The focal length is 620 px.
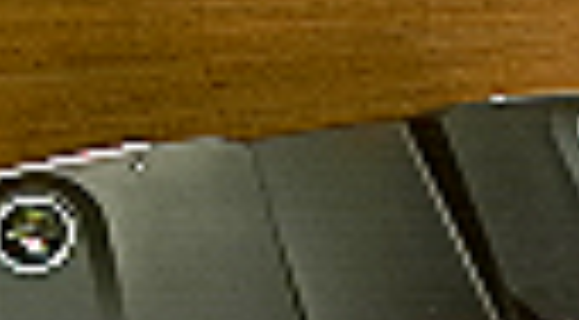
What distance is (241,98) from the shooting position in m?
0.712

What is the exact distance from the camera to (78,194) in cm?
46.9

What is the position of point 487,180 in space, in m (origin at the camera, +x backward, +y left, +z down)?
(-0.570, -0.186, 0.019)

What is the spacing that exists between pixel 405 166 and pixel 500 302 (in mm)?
158

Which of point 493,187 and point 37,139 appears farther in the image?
point 37,139

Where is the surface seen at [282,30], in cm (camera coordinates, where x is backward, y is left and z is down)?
(-82.9, 0.8, -17.0)

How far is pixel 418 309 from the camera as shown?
1.742 ft

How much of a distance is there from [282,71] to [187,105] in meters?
0.137

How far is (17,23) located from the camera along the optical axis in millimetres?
803

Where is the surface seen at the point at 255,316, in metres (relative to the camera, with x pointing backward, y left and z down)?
(-0.465, 0.025, 0.119)

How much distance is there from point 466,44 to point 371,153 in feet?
0.940

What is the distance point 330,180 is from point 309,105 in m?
0.153

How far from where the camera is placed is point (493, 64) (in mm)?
792

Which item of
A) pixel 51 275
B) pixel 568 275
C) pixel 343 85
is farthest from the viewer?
pixel 343 85

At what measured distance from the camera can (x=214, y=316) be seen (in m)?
0.459

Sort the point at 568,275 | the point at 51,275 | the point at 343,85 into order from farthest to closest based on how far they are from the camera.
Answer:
1. the point at 343,85
2. the point at 568,275
3. the point at 51,275

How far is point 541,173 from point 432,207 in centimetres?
11.3

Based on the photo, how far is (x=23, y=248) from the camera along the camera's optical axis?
439 millimetres

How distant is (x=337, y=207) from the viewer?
56.5 cm

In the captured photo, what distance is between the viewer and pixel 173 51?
85.2 cm

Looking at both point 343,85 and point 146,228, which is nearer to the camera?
point 146,228

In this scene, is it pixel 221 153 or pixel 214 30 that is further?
pixel 214 30

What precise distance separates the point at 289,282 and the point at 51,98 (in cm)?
45.7
